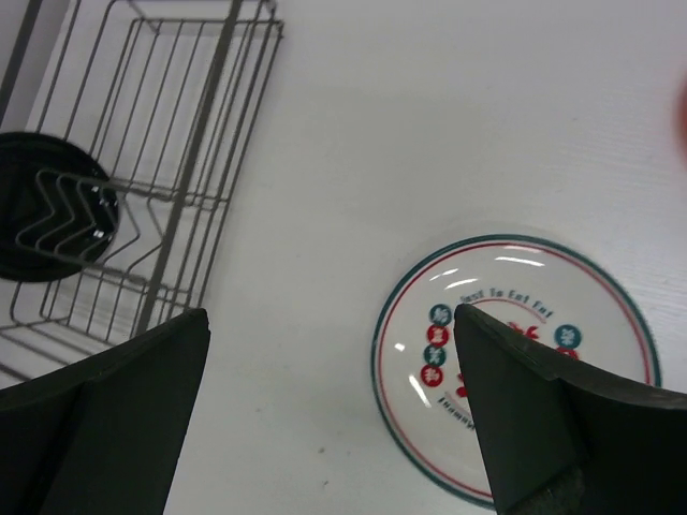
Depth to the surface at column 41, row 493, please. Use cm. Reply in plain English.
The camera is separated from the surface at column 41, row 493 by 6.8 cm.
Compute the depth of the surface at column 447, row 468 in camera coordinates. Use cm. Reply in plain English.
The camera's distance to the surface at column 447, row 468 comes out to 32.4 cm.
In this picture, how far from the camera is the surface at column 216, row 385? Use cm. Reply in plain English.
Along the camera's viewing axis, the surface at column 216, row 385 is 40.7 cm out.
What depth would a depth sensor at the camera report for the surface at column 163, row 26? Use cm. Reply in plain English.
The z-distance from the camera to the surface at column 163, row 26 is 50.4 cm.
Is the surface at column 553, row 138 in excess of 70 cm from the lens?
No
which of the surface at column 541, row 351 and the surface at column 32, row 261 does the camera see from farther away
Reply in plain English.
Looking at the surface at column 541, row 351 and the surface at column 32, row 261, the one further back is the surface at column 32, row 261.
